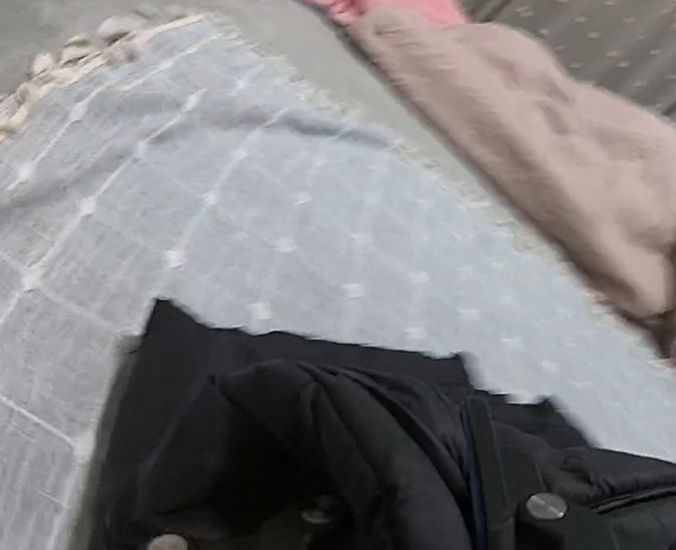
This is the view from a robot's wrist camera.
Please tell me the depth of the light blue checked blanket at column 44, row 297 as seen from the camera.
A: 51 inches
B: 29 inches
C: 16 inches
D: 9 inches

D

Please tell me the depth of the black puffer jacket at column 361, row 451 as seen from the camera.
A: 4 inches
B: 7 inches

A

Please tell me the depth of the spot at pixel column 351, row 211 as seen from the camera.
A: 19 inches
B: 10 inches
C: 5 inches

A

